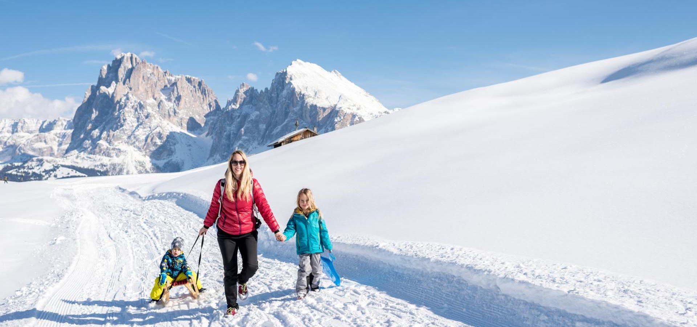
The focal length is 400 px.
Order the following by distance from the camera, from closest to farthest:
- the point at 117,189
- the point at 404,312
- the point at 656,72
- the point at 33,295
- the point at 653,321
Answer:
the point at 653,321 < the point at 404,312 < the point at 33,295 < the point at 656,72 < the point at 117,189

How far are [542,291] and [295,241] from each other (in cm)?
569

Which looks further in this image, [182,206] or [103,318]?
[182,206]

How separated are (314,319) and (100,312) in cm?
326

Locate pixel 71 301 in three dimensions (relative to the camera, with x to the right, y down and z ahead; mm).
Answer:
(-4397, 2180, 6285)

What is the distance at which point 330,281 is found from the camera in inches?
267

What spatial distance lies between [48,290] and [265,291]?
3.82 metres

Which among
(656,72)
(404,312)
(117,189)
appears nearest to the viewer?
(404,312)

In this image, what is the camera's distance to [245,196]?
525 centimetres

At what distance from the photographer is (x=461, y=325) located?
4.98 m

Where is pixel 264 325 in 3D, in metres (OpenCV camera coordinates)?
(-1.08, 2.09, 5.10)

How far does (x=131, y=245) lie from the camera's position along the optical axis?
10.5m

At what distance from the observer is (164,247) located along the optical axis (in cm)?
1029

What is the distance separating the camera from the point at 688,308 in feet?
14.3

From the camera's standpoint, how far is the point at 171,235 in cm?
1171

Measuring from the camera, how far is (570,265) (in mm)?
5875

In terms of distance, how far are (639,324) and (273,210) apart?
427 inches

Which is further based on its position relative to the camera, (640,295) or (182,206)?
(182,206)

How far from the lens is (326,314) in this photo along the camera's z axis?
17.4ft

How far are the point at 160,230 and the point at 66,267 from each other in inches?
168

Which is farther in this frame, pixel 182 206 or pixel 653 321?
pixel 182 206

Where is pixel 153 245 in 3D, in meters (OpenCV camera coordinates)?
(-5.21, 2.17, 10.57)

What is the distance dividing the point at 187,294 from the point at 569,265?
5915 millimetres
